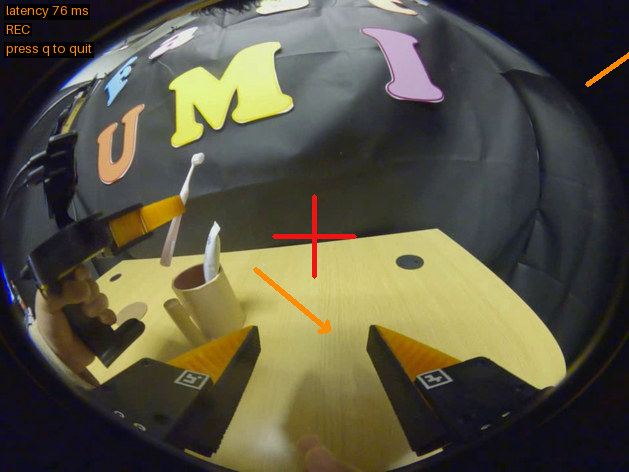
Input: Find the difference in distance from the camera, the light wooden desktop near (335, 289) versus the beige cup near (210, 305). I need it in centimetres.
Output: 11.1 centimetres
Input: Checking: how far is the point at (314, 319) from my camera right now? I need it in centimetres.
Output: 28.0 centimetres
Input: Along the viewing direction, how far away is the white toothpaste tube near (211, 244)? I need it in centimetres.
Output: 22.7 centimetres
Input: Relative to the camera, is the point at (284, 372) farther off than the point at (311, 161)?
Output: no
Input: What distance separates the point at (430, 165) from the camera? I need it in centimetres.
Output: 42.2 centimetres
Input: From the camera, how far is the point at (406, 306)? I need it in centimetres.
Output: 27.2 centimetres
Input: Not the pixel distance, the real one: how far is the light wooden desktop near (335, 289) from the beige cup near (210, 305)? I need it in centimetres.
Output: 20.3 centimetres
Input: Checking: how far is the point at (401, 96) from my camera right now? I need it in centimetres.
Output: 34.5 centimetres
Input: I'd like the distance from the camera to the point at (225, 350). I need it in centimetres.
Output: 10.1 centimetres
